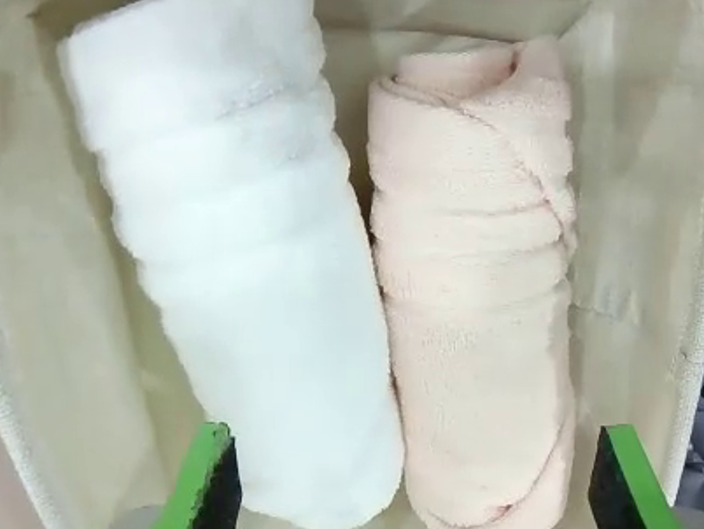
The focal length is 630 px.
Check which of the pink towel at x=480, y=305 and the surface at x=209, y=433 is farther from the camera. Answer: pink towel at x=480, y=305
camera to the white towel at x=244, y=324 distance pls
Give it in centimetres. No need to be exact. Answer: 19
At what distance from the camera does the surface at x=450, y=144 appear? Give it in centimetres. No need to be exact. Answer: 19
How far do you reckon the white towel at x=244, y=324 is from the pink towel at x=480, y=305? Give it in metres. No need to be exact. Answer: 0.08
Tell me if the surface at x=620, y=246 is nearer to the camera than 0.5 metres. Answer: Yes.
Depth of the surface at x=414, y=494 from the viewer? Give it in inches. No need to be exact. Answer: 10
